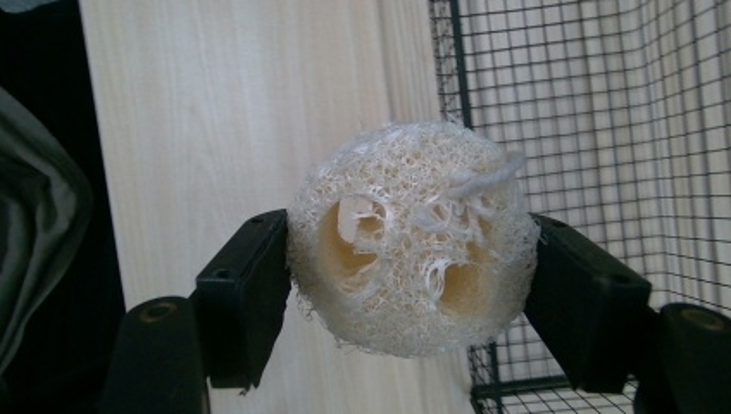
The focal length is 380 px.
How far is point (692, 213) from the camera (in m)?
0.26
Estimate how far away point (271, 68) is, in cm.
26.6
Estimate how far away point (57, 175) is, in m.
0.35
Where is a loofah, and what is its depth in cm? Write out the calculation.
Pixel: (414, 232)
Edge pixels: (290, 239), (537, 239)
Apparent size = 537 - 290 = 247 px
True size ≈ 5.3 cm
Distance = focal length · true size / apparent size = 380 · 5.3 / 247 = 8.2 cm
